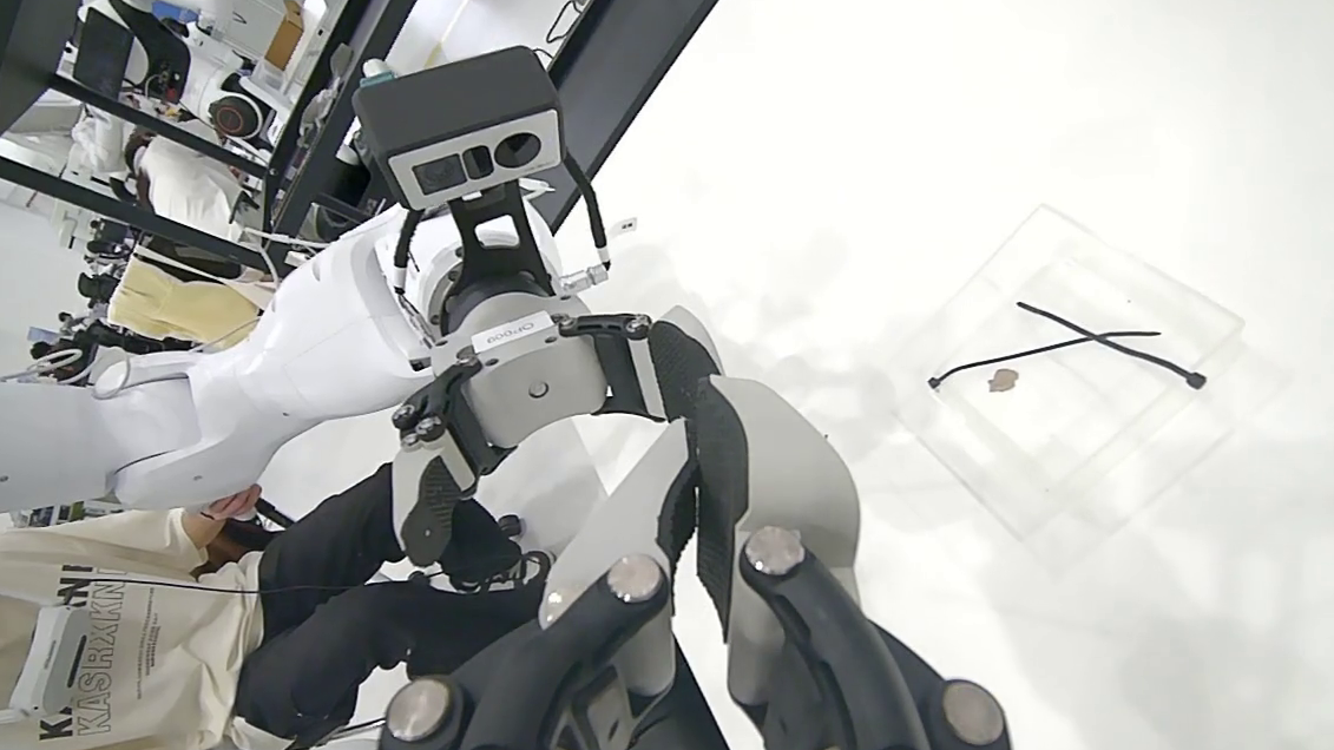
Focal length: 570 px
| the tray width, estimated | 12.7 cm. |
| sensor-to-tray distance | 25.2 cm. |
